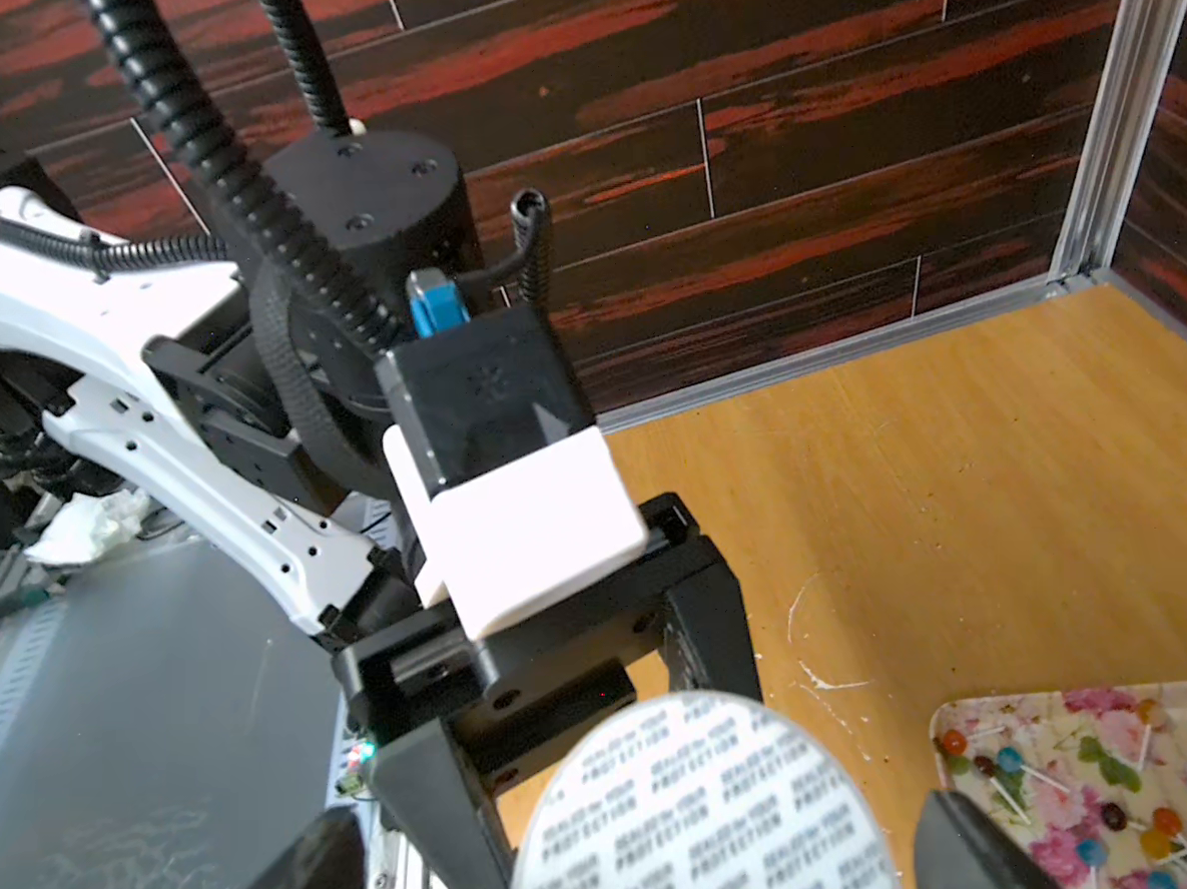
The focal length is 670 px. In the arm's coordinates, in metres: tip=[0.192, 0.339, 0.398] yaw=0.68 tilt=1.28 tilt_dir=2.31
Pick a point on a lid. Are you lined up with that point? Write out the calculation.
Lid: at (703, 878)
Where the gripper would land if it went straight down: (631, 837)
Gap right in the image ≈ 0.010 m
Gap up in the image ≈ -0.005 m
Image right, in the arm's axes = (cos(yaw), sin(yaw)) = (cos(0.68), sin(0.68)) = (0.778, 0.629)
Image up, in the arm's axes = (-sin(yaw), cos(yaw)) = (-0.629, 0.778)
Move = gap right × image right + gap up × image up = 0.010 × (0.778, 0.629) + (-0.005) × (-0.629, 0.778) = (0.011, 0.002) m
Goal = tip + move = (0.192, 0.339) + (0.011, 0.002) = (0.203, 0.341) m
Distance to move = √(0.011² + 0.002²) = 0.011 m
Lined up (within 0.02 m)? 0.011 < 0.02, so yes
